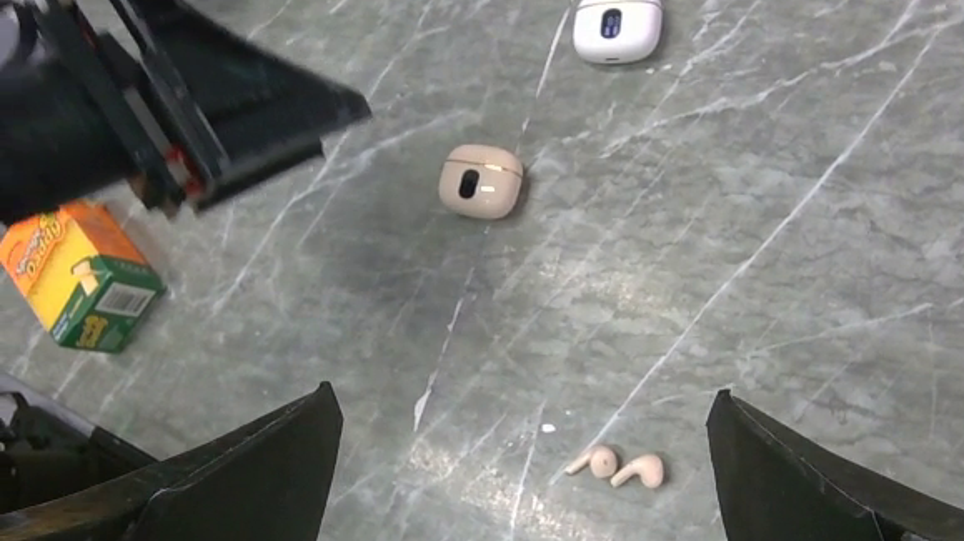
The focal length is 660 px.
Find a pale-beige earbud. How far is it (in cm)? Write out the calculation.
Pixel: (645, 465)
Edge pixels: (618, 471), (663, 471)
Span in the image = 663 − 618 = 45 px
Real span ≈ 2.5 cm
Distance = focal length × real span ÷ span in the image = 660 × 2.5 ÷ 45 = 36.7 cm
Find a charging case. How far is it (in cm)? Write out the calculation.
Pixel: (620, 19)
Edge pixels: (575, 25), (661, 25)
Span in the image = 661 − 575 = 86 px
Real span ≈ 5.3 cm
Distance = focal length × real span ÷ span in the image = 660 × 5.3 ÷ 86 = 40.7 cm
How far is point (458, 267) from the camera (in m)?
0.427
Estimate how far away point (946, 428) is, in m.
0.321
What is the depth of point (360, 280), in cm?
45.2
